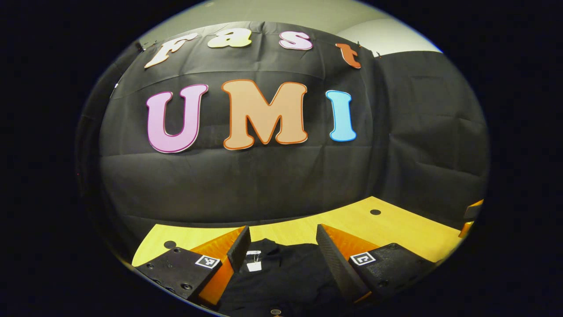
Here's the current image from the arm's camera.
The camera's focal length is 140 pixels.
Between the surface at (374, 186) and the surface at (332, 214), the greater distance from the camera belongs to the surface at (374, 186).
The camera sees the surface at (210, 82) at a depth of 17 in.
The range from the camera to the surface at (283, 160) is 21 in.
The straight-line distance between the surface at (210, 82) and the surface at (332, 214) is 33 in.
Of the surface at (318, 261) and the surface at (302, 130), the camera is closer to the surface at (318, 261).
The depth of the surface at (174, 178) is 16 in.
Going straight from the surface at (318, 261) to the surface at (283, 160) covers 17 in.
